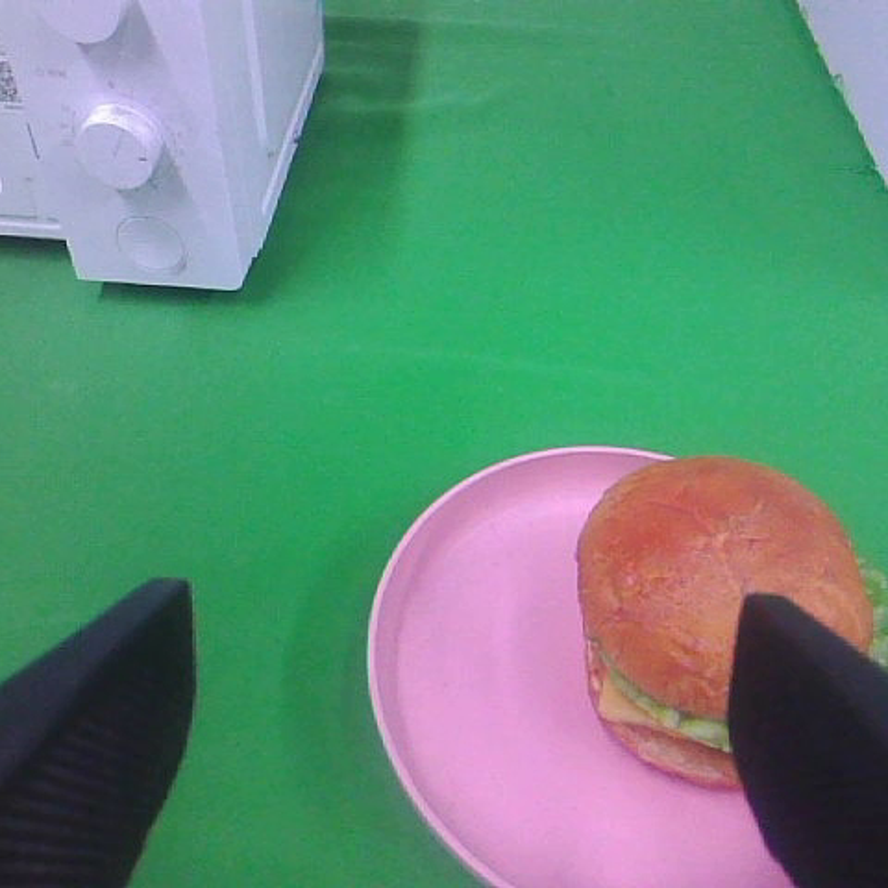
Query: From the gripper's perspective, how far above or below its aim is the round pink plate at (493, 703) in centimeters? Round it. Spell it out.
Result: down: seventeen centimetres
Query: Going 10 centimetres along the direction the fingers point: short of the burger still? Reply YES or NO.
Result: YES
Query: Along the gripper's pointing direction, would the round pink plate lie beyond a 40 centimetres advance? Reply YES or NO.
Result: NO
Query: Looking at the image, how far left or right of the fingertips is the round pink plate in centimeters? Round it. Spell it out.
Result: right: one centimetre
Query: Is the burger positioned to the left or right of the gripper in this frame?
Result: right
